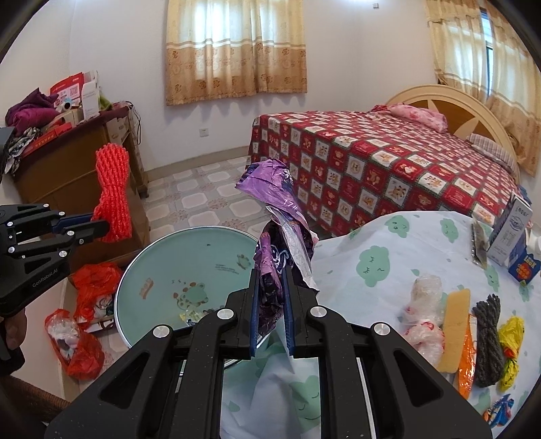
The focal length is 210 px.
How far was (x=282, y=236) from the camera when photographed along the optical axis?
0.451 feet

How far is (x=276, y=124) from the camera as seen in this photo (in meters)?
1.08

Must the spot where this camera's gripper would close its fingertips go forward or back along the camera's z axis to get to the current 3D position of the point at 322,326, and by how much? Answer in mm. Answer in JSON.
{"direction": "back", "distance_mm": 61}

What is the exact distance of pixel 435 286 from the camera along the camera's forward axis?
0.495ft

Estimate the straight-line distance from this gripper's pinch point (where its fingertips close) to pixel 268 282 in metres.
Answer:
0.02

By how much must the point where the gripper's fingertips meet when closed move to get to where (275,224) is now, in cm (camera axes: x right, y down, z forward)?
(0.4, -3.5, 1.8)

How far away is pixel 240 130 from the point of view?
81.04 inches

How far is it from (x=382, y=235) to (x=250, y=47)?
2110mm

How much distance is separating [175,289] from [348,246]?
1.028 feet

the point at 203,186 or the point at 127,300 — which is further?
the point at 203,186

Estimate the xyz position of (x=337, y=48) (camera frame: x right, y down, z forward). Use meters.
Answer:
(0.891, -2.224, 1.873)

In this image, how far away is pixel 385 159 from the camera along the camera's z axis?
585 millimetres

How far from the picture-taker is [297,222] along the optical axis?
14.7cm

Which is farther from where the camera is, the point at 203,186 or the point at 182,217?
the point at 203,186

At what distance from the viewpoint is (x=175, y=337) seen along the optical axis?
64 mm

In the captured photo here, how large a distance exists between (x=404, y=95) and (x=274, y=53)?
5.266 feet

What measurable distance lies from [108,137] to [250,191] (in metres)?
0.84

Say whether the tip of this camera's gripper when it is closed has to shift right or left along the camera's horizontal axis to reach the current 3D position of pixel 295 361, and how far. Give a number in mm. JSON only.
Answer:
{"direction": "right", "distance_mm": 22}

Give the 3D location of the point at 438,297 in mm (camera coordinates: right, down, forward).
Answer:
(170, 76, 146)

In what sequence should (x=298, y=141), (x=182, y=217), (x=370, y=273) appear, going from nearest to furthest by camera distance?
(x=370, y=273) < (x=298, y=141) < (x=182, y=217)

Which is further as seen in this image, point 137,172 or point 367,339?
point 137,172

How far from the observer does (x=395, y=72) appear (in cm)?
174.1

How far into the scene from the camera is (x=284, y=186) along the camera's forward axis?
161mm

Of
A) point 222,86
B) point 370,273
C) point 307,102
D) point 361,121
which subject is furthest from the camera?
point 307,102

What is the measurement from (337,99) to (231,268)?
9.223ft

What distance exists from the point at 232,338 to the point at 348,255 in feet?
0.76

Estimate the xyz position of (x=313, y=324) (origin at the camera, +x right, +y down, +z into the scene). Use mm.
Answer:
(18, 39, 71)
